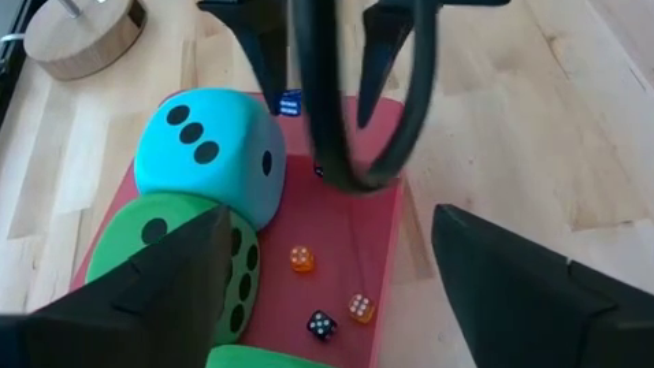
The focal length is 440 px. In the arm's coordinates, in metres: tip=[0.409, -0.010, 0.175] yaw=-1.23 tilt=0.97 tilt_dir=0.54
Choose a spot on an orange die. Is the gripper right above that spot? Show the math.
Orange die: pixel (300, 255)
Going straight down, the gripper lands at: (399, 348)
Gap right in the picture ≈ -0.057 m
Gap up in the picture ≈ 0.060 m
Picture right, in the arm's axes = (cos(yaw), sin(yaw)) = (cos(-1.23), sin(-1.23)) = (0.334, -0.942)
Picture up, in the arm's axes = (-sin(yaw), cos(yaw)) = (0.942, 0.334)
Move = gap right × picture right + gap up × picture up = -0.057 × (0.334, -0.942) + 0.060 × (0.942, 0.334) = (0.037, 0.074) m
New position = tip + move = (0.409, -0.010) + (0.037, 0.074) = (0.446, 0.064) m
Distance to move = √(0.037² + 0.074²) = 0.083 m
Lined up (within 0.02 m)? 0.083 ≥ 0.02, so no
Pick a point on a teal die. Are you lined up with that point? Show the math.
Teal die: pixel (212, 152)
Going straight down, the gripper lands at: (399, 348)
Gap right in the picture ≈ -0.094 m
Gap up in the picture ≈ 0.103 m
Picture right, in the arm's axes = (cos(yaw), sin(yaw)) = (cos(-1.23), sin(-1.23)) = (0.334, -0.942)
Picture up, in the arm's axes = (-sin(yaw), cos(yaw)) = (0.942, 0.334)
Move = gap right × picture right + gap up × picture up = -0.094 × (0.334, -0.942) + 0.103 × (0.942, 0.334) = (0.066, 0.123) m
New position = tip + move = (0.409, -0.010) + (0.066, 0.123) = (0.475, 0.113) m
Distance to move = √(0.066² + 0.123²) = 0.140 m
Lined up (within 0.02 m)? 0.140 ≥ 0.02, so no
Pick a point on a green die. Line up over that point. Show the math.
Green die: pixel (158, 212)
Going straight down, the gripper lands at: (399, 348)
Gap right in the picture ≈ -0.124 m
Gap up in the picture ≈ 0.066 m
Picture right, in the arm's axes = (cos(yaw), sin(yaw)) = (cos(-1.23), sin(-1.23)) = (0.334, -0.942)
Picture up, in the arm's axes = (-sin(yaw), cos(yaw)) = (0.942, 0.334)
Move = gap right × picture right + gap up × picture up = -0.124 × (0.334, -0.942) + 0.066 × (0.942, 0.334) = (0.021, 0.139) m
New position = tip + move = (0.409, -0.010) + (0.021, 0.139) = (0.430, 0.129) m
Distance to move = √(0.021² + 0.139²) = 0.141 m
Already lined up (within 0.02 m)? 0.141 ≥ 0.02, so no
